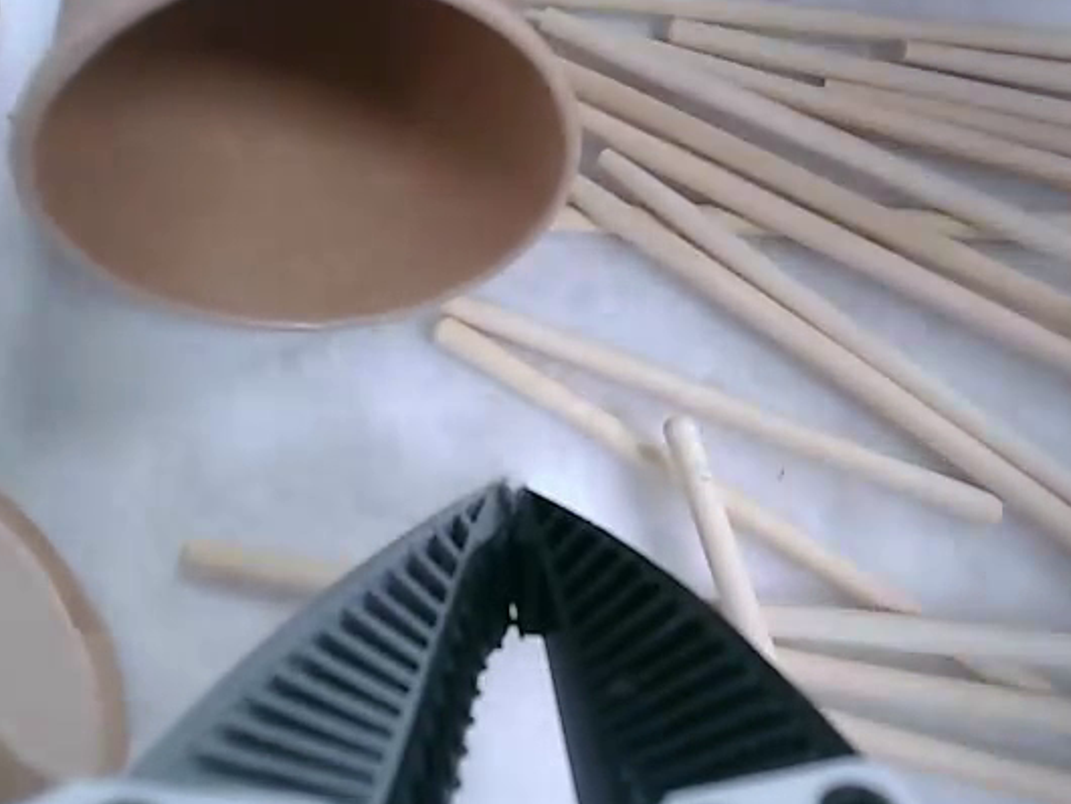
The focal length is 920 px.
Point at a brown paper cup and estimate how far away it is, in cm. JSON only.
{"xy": [294, 118], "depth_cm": 15.4}
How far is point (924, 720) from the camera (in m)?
0.138
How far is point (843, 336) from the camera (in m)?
0.149
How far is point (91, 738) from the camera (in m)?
0.130
